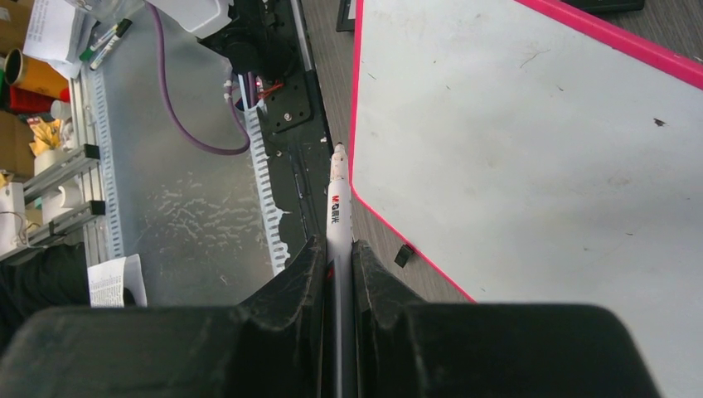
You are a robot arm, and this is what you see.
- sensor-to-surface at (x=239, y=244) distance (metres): 0.538
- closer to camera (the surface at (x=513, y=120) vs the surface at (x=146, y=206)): surface at (x=513, y=120)
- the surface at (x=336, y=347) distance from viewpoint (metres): 0.097
